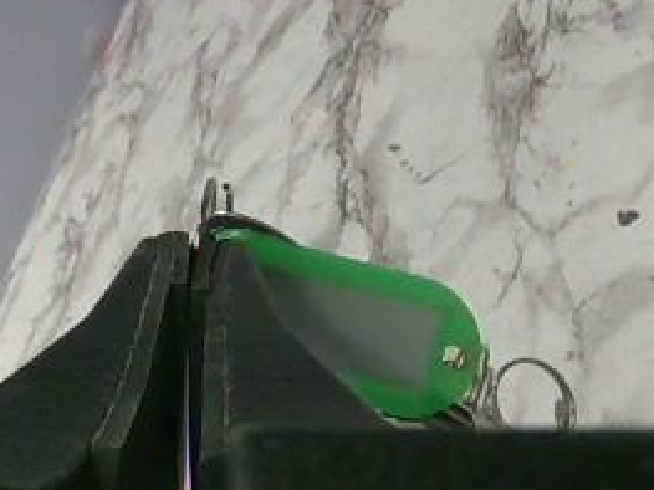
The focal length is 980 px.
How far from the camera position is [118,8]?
99.0cm

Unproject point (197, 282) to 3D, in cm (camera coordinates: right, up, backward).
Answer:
(-1.7, -0.5, -12.5)

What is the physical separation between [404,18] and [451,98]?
97 mm

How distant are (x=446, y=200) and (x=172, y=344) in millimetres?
383

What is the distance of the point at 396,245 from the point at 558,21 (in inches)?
5.42

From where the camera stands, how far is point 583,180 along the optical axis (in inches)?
16.65

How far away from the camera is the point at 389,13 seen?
1.981 ft

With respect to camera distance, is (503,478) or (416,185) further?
(416,185)

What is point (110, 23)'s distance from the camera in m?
0.98

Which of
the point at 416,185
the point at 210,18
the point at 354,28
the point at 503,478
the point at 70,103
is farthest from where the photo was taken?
the point at 70,103

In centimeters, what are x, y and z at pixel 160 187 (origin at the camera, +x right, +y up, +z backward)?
(-12.1, 4.2, -70.2)

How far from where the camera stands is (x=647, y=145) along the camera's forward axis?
40.8 centimetres

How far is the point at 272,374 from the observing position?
9.3cm

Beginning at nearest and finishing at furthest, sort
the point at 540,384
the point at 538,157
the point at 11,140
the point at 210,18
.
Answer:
the point at 540,384
the point at 538,157
the point at 210,18
the point at 11,140

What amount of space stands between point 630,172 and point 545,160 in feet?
0.15

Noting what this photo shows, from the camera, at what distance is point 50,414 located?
3.24 inches

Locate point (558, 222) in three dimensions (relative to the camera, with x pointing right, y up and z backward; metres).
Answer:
(0.097, 0.010, -0.422)

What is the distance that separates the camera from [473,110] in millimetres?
498

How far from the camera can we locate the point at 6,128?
862 mm

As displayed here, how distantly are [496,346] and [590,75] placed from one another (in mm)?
136

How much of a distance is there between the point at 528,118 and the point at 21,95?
56.6 centimetres

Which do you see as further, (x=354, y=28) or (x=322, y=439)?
(x=354, y=28)

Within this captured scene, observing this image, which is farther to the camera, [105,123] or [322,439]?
[105,123]
